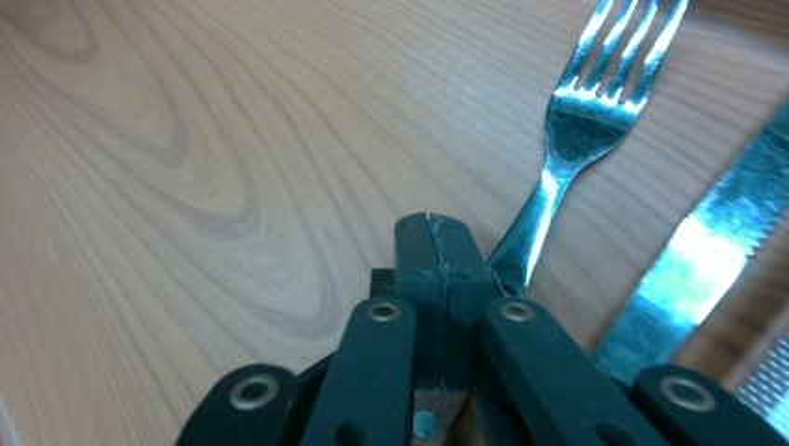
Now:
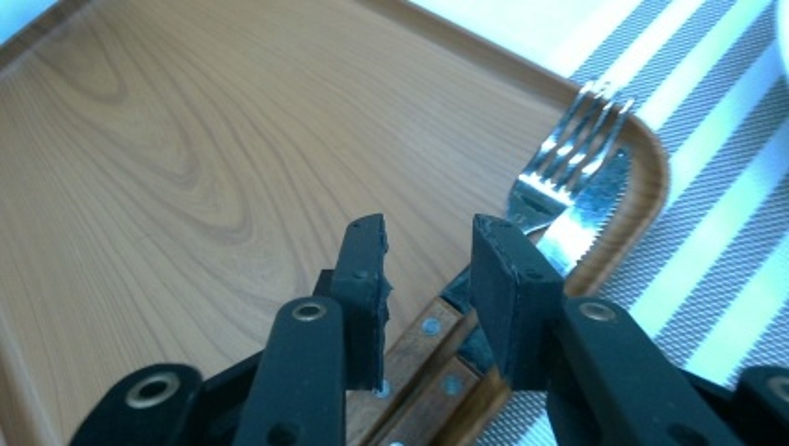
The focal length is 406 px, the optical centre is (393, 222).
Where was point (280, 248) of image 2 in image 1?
[297, 242]
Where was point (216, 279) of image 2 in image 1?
[218, 286]
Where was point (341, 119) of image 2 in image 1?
[368, 60]
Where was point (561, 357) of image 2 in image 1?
on the gripper
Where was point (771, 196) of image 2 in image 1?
out of view
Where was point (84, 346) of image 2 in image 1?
[66, 373]
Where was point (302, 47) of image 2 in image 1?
out of view
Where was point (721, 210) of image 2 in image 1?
out of view
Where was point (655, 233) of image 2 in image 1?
out of view
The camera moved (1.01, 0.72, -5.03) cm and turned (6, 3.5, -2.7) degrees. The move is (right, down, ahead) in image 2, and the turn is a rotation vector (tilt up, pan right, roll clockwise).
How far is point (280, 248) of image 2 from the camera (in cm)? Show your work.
Same point in image 1: (297, 242)
Lens distortion: small
With the camera's turn undone = (297, 242) rotated by (-6, -3.5, 2.7) degrees = (267, 280)
Parallax in y = 280 - 248 = 32 px
Pixels from centre = 280 - 222 = 58 px
Depth = (focal length * move down - pixels from centre * move ahead) / parallax = (406 * 0.72 - 58 * (-5.03)) / 32 = (292.32 - (-291.74)) / 32 = 584.06 / 32 = 18.3 cm
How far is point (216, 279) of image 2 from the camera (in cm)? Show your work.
Same point in image 1: (218, 286)
Lens distortion: small
With the camera's turn undone = (218, 286) rotated by (-6, -3.5, 2.7) degrees = (179, 324)
Parallax in y = 324 - 279 = 45 px
Pixels from centre = 324 - 222 = 102 px
Depth = (focal length * move down - pixels from centre * move ahead) / parallax = (406 * 0.72 - 102 * (-5.03)) / 45 = (292.32 - (-513.06)) / 45 = 805.38 / 45 = 17.9 cm
